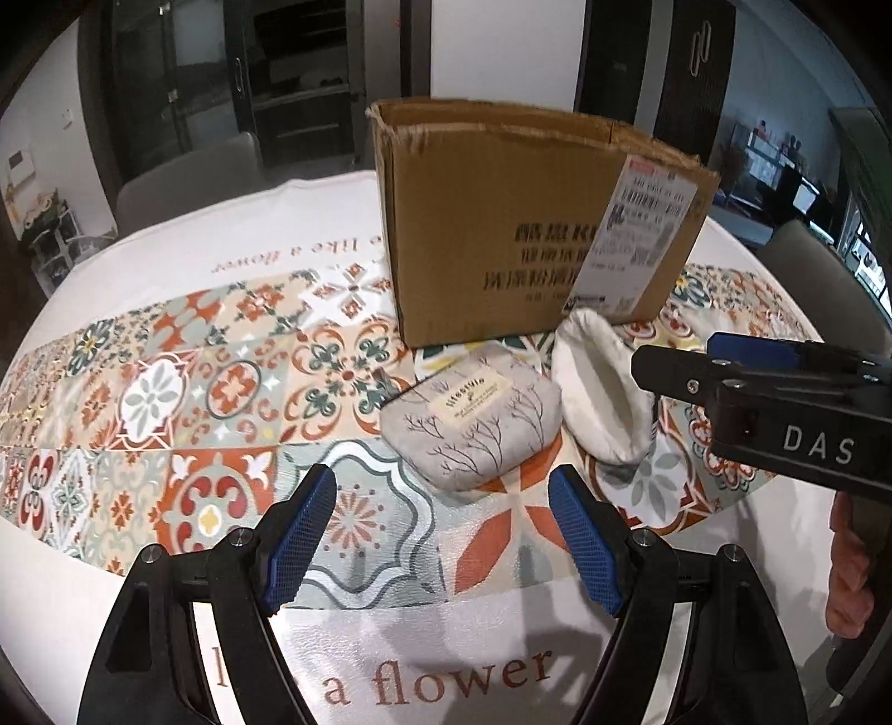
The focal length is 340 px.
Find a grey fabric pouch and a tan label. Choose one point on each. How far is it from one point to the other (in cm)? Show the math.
Grey fabric pouch: pixel (472, 421), depth ≈ 18.4 cm
Tan label: pixel (481, 388), depth ≈ 20.1 cm
Difference in the image plane ≈ 1.9 cm
Depth difference = 20.1 - 18.4 = 1.7 cm
Straight-line distance = √(difference in the image plane² + depth difference²) = √(1.9² + 1.7²) = 2.5 cm
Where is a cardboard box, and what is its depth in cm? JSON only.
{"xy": [497, 197], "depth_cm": 15.6}
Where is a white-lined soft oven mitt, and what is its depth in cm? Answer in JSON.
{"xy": [608, 414], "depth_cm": 18.1}
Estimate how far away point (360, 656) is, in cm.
12.4
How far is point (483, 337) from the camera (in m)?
0.243
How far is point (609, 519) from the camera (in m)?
0.080
